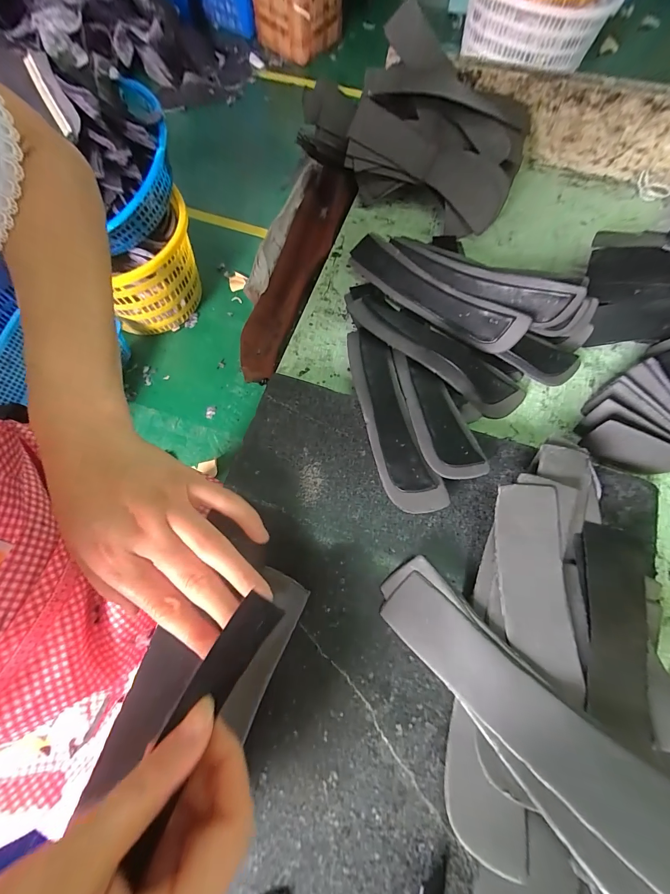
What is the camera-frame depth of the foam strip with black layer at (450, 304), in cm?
30.1
